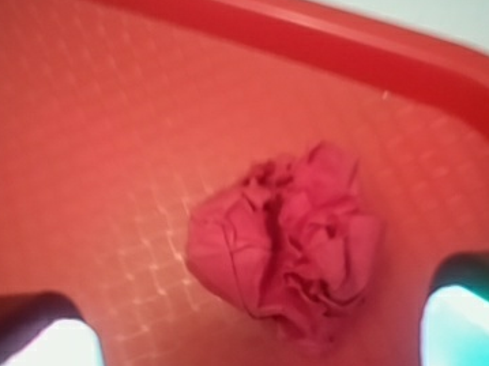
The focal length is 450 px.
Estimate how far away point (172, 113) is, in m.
0.160
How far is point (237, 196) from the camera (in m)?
0.115
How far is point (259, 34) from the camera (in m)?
0.157
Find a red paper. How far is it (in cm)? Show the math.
Pixel: (289, 244)
Endpoints: (244, 310), (342, 151)
Span in pixels = sqrt((342 - 244)^2 + (310 - 151)^2) = 187 px
Physical span: about 4.6 cm
Depth = focal length * physical span / span in pixels = 450 * 4.6 / 187 = 11.1 cm
